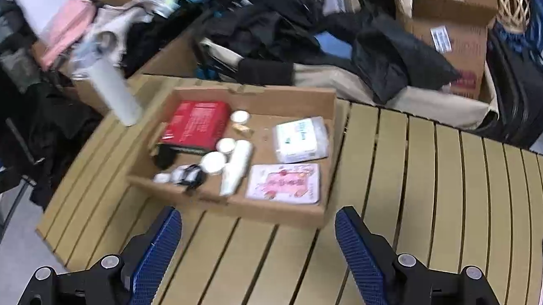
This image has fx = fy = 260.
Claim one: the tall white flask at (x=113, y=93) sits left of the wipes pack at (x=301, y=137). Claim two: the tall white flask at (x=113, y=93) sits right of the wipes pack at (x=301, y=137). Which claim is false, the second claim or the first claim? The second claim
If a grasp were aimed at the exact centre of this view, on which side of the gripper would the tall white flask at (x=113, y=93) be, right or left? Left
